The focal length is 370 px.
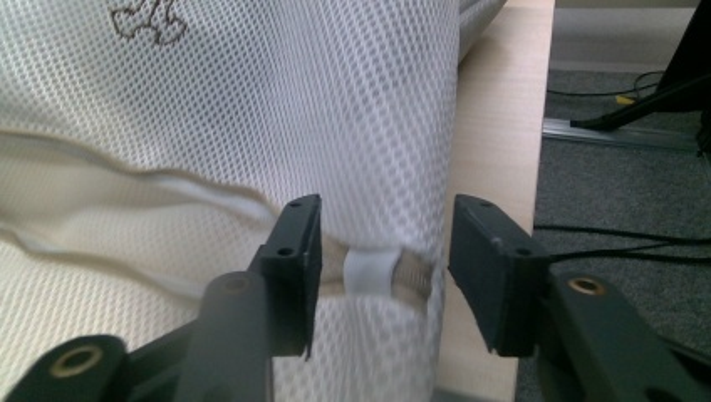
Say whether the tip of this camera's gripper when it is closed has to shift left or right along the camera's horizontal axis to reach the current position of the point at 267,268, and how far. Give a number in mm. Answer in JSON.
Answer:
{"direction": "left", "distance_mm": 26}

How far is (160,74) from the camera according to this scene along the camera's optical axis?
0.203 m

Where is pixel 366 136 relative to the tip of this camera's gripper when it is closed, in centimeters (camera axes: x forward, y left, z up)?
(3.0, 0.4, 3.1)

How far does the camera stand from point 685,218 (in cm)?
106.0

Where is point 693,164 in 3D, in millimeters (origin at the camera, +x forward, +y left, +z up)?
(1190, -1112, 117)

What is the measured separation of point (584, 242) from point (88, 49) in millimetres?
1203

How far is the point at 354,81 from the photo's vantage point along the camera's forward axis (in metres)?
0.155

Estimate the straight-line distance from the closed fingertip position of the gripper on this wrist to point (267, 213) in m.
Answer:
0.091

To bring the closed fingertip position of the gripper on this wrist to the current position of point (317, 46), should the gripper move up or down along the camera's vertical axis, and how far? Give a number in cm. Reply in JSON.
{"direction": "up", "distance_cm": 7.9}

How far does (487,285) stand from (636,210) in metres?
1.314

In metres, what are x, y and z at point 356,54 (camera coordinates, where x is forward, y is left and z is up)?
(0.155, -0.001, 0.062)

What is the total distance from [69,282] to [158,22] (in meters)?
0.145

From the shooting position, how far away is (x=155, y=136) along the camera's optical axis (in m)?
0.205

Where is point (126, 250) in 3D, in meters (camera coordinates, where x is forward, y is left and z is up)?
(0.187, 0.117, -0.026)

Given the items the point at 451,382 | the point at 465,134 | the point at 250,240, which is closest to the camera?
the point at 451,382

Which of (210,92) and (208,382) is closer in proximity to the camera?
(208,382)

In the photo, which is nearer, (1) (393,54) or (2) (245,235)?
(1) (393,54)

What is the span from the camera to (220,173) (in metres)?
0.196

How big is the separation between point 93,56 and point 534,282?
24.9 cm

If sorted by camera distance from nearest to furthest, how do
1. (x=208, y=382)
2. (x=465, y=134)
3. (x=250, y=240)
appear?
1. (x=208, y=382)
2. (x=250, y=240)
3. (x=465, y=134)

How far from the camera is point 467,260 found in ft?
0.299

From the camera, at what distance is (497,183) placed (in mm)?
199

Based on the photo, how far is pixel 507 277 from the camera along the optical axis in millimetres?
72

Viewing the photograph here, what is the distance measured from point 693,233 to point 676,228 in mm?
38

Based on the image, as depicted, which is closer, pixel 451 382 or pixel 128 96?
pixel 451 382

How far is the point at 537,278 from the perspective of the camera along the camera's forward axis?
0.071m

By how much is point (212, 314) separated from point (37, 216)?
0.707 ft
